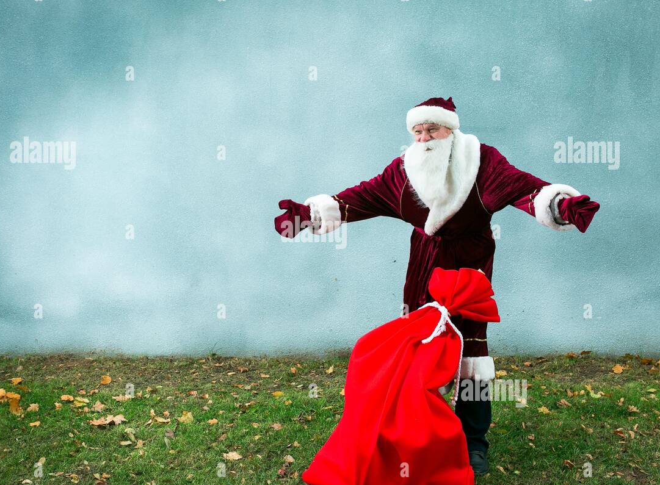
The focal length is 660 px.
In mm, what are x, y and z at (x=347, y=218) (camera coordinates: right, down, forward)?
(100, -142, 3863)

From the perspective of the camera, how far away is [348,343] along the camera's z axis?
20.5 feet

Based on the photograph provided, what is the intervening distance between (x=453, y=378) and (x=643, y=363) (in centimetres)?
344

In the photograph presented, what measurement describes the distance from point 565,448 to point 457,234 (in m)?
1.67

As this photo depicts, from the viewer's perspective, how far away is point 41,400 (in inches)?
197

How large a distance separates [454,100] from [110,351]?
4029mm

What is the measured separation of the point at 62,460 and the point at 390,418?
213 cm

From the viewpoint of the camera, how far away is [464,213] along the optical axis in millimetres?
3597

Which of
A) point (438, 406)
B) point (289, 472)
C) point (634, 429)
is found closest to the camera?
point (438, 406)

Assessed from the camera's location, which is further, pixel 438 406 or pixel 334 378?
pixel 334 378

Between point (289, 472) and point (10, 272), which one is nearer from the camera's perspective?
point (289, 472)

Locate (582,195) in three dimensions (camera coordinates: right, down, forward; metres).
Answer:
(1.19, -0.22, 3.13)

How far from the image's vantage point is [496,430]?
14.6 ft

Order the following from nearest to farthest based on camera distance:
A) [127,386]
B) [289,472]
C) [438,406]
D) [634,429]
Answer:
[438,406] < [289,472] < [634,429] < [127,386]

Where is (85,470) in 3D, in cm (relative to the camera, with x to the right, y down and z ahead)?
(-146, 136, 386)

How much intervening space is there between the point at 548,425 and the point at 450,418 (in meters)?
1.63

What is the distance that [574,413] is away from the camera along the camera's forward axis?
4.79 metres

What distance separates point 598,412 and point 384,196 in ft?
7.93

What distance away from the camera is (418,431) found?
318 cm

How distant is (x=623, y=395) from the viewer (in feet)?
17.1

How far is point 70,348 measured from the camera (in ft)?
20.6

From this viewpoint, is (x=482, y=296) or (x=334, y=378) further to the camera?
(x=334, y=378)

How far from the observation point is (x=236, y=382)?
5688 mm
